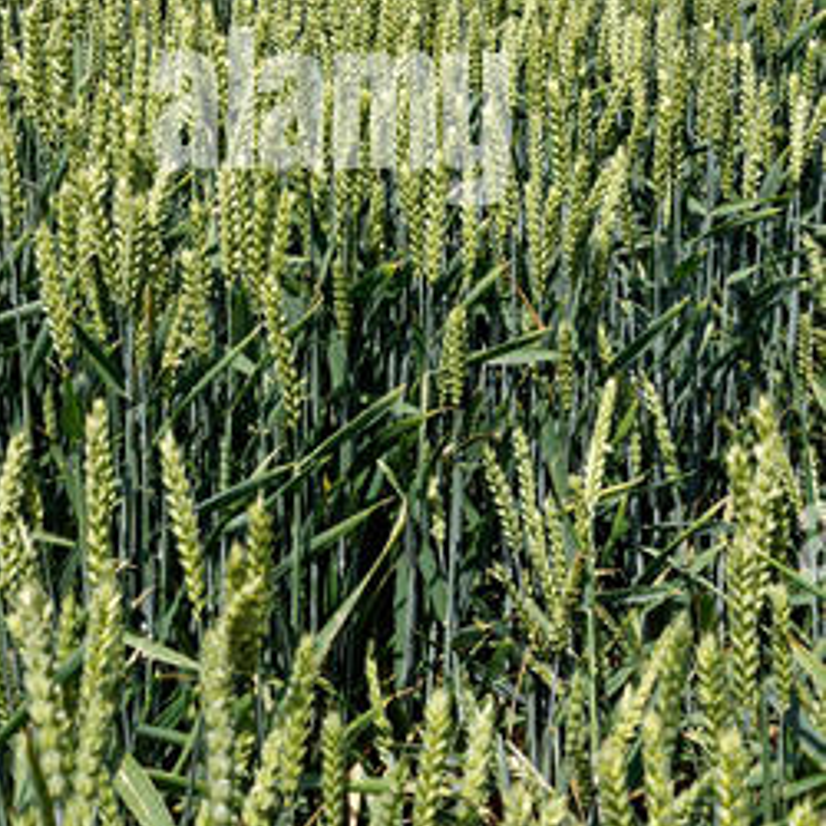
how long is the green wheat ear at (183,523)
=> ~90 millimetres
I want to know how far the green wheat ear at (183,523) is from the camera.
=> ~979 millimetres
